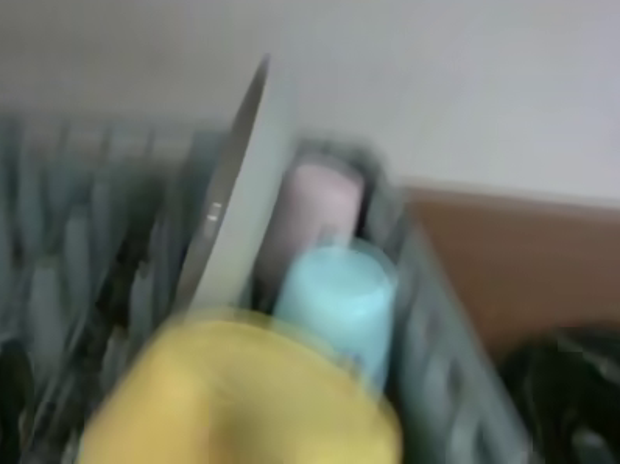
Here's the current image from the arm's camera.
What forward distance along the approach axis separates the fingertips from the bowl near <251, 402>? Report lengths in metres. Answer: The bowl near <251, 402> is 0.045 m ahead.
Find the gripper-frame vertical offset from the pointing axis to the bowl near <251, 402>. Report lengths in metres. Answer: Shift 0.063 m down.
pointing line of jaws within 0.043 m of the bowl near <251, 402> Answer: nope
